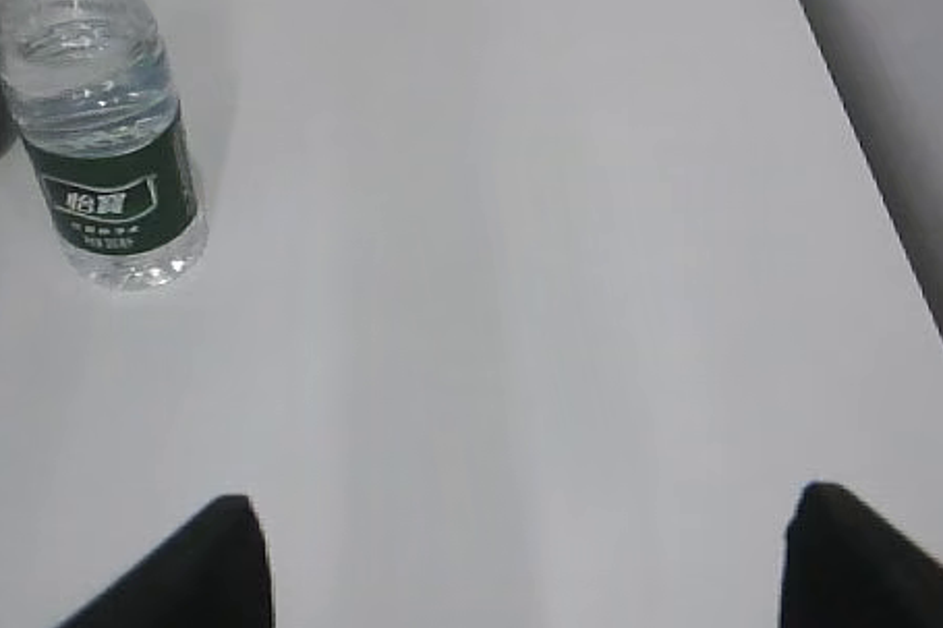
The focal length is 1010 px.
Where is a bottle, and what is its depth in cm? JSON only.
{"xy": [81, 61], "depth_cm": 33.7}
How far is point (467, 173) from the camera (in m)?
0.485
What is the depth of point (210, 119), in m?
0.497
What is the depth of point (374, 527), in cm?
35.9
